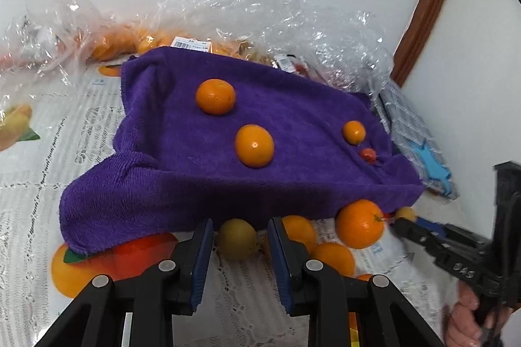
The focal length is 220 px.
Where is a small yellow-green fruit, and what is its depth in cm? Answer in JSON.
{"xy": [236, 236], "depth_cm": 12.4}
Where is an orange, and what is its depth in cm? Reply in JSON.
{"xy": [360, 221], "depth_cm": 15.3}
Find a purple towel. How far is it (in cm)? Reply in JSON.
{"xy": [145, 178], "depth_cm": 10.9}
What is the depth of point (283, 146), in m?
0.225
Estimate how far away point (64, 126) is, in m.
0.155
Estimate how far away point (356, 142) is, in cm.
27.2
